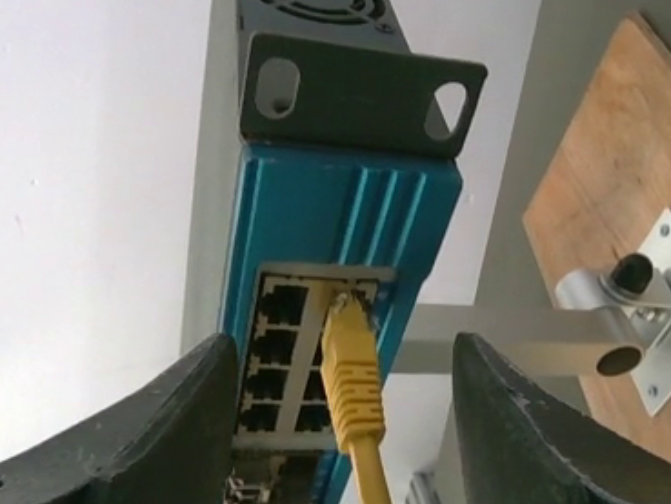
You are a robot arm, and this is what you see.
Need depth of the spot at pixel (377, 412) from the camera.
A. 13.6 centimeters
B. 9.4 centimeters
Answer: A. 13.6 centimeters
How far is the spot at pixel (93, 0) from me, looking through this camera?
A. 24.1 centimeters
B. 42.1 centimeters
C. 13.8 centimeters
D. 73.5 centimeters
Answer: D. 73.5 centimeters
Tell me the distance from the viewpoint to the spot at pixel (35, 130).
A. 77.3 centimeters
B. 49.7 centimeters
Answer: A. 77.3 centimeters
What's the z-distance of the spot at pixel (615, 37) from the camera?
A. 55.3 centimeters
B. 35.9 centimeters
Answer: A. 55.3 centimeters
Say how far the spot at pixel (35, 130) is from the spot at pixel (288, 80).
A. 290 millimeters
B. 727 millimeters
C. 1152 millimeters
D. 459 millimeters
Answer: B. 727 millimeters
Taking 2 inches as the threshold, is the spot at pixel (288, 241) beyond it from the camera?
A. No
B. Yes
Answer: B. Yes
